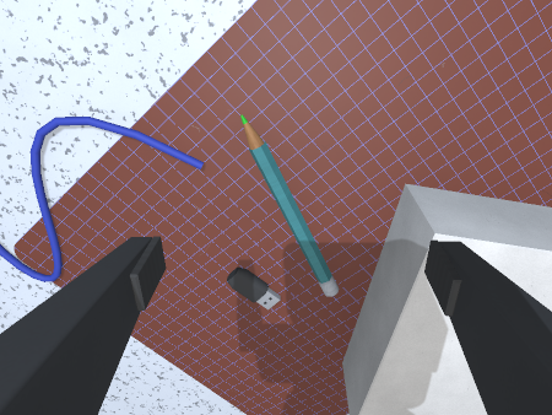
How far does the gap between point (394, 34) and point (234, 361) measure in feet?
0.81

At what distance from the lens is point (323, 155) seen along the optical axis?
0.690 feet

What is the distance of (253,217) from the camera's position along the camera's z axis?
0.23 meters

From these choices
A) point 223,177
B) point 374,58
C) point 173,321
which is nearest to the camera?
point 374,58

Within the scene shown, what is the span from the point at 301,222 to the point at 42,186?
0.15 m

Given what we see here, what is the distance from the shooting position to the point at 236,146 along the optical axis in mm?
210

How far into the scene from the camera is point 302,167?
214mm

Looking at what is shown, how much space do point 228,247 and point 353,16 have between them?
0.15 m

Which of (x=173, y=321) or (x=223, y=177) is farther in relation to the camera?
(x=173, y=321)

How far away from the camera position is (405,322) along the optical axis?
19.8 cm

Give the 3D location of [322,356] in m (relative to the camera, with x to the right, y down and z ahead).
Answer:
(0.035, 0.112, 0.290)

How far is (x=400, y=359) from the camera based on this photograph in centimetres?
21.2

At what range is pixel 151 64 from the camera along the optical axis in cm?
19.1

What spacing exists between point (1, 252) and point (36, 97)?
0.350 ft

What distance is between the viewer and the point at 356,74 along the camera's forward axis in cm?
18.8

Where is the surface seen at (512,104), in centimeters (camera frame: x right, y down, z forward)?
(12.2, -5.3, 19.3)
